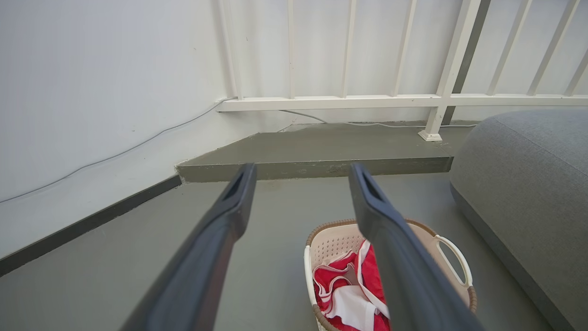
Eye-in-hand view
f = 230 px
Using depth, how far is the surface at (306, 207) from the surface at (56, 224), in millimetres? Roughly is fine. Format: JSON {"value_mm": 728}
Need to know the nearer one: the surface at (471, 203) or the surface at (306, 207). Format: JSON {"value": "surface at (471, 203)"}
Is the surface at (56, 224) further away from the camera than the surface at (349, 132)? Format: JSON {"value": false}
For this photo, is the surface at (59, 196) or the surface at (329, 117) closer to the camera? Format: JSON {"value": "surface at (59, 196)"}
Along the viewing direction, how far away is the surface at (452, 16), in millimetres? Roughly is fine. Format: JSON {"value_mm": 813}
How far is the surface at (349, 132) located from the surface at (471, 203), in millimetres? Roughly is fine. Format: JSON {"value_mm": 545}
